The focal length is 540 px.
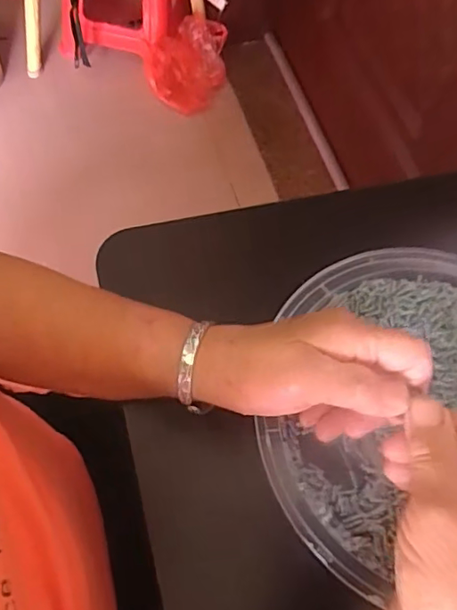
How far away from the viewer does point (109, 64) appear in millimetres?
1373

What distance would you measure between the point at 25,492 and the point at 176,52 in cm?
128.8

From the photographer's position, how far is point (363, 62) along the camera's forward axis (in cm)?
130.1

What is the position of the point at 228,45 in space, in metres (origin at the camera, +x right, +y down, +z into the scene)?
(-0.017, -0.719, 1.491)

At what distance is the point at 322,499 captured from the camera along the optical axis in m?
0.354

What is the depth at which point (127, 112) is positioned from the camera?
141.1cm

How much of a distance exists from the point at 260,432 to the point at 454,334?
0.506 ft

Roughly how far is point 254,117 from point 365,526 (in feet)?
4.276

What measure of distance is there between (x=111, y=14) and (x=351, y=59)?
0.680 m

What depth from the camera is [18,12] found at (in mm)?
1451

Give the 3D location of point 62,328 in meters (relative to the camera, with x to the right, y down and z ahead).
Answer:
(-0.106, 0.014, 0.323)

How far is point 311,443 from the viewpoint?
36.9 cm

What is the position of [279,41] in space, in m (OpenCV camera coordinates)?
(0.117, -0.704, 1.456)

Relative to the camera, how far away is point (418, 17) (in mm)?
1095

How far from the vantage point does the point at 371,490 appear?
0.363 m

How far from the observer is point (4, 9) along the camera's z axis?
4.748 ft
